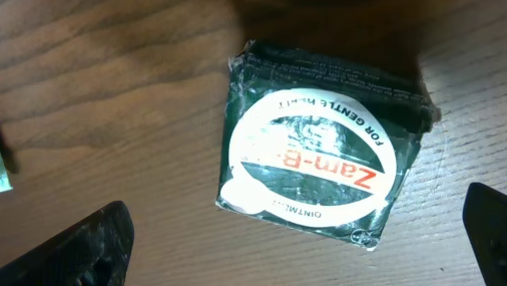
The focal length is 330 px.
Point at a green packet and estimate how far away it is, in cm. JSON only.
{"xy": [328, 119], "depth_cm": 10.0}
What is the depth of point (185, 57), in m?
0.126
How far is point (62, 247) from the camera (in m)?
0.068
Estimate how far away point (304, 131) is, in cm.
10.3
